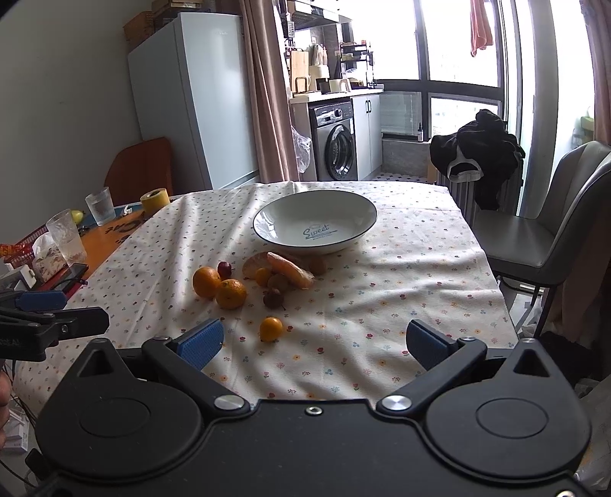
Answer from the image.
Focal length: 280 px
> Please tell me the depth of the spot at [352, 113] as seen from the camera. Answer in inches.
Its depth is about 83.3 inches.
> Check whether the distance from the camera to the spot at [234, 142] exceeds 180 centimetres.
No
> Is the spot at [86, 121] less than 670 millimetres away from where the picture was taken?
No
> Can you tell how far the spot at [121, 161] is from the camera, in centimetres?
Roughly 116.5 centimetres from the viewpoint.
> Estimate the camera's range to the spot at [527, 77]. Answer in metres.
I'd estimate 1.103 metres.
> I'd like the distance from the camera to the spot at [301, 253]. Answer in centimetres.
It's 40.1 centimetres away.
